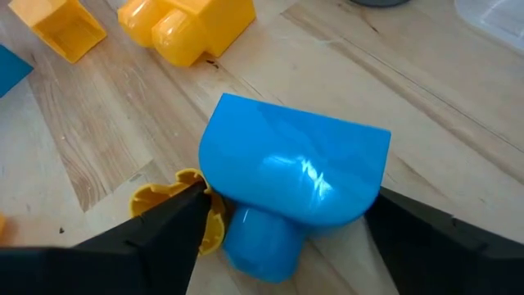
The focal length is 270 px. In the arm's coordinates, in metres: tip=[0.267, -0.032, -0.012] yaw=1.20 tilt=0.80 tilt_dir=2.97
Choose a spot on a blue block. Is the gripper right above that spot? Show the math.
Blue block: at (295, 184)
Spot straight below the gripper: (288, 193)
Offset right in the picture: about 0.005 m
Offset up in the picture: about -0.005 m (measured in the arm's xy plane; from this camera angle, the point appears above the landing spot)
Picture right, in the arm's axes = (cos(yaw), sin(yaw)) = (cos(1.20), sin(1.20)) = (0.362, 0.932)
Picture up, in the arm's axes = (-sin(yaw), cos(yaw)) = (-0.932, 0.362)
Move = offset right * picture right + offset up * picture up = 0.005 * (0.362, 0.932) + (-0.005) * (-0.932, 0.362) = (0.006, 0.003) m
Goal = tip + move = (0.267, -0.032) + (0.006, 0.003) = (0.273, -0.029) m
Length of the move = sqrt(0.006^2 + 0.003^2) = 0.007 m
Lined up (within 0.02 m)? 0.007 < 0.02, so yes
